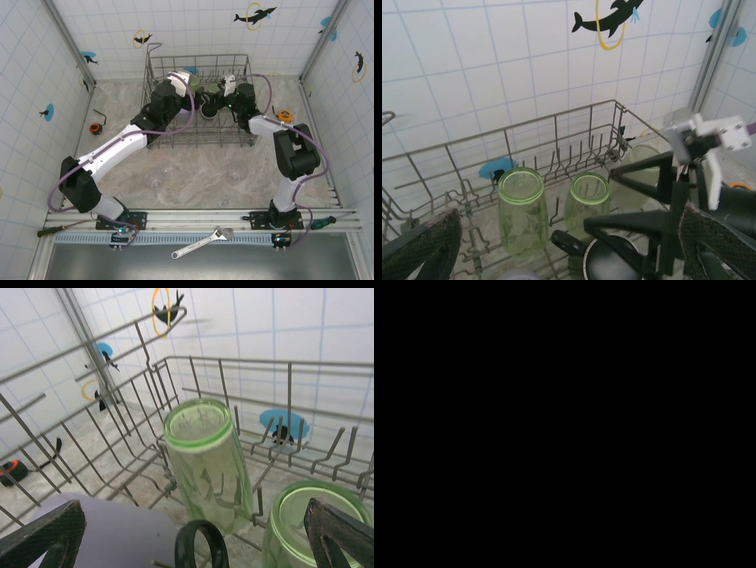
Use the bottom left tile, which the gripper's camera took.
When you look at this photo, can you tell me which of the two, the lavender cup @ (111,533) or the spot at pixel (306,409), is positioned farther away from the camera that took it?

the spot at pixel (306,409)

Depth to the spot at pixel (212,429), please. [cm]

about 18.6 cm

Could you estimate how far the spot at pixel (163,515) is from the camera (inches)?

about 10.4 in

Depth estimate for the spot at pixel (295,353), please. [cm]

about 32.8 cm

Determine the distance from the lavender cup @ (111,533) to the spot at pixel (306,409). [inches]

about 12.9 in

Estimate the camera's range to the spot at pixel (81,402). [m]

about 0.717 m

